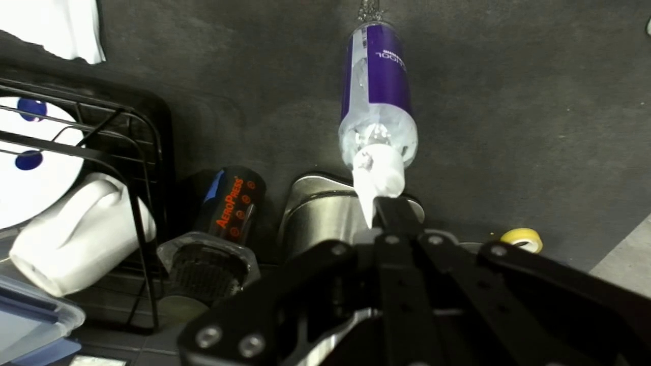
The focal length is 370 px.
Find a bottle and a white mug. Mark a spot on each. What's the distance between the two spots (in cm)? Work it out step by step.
Bottle: pixel (378, 133), depth: about 20.0 cm
White mug: pixel (78, 239), depth: about 33.3 cm
Difference across the image: about 26.1 cm
Depth difference = 33.3 - 20.0 = 13.3 cm
Distance = sqrt(difference across the image^2 + depth difference^2) = sqrt(26.1^2 + 13.3^2) = 29.3 cm
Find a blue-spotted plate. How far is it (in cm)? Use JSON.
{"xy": [39, 173], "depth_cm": 34.5}
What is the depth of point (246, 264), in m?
0.354
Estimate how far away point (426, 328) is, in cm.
7.9
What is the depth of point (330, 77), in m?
0.349
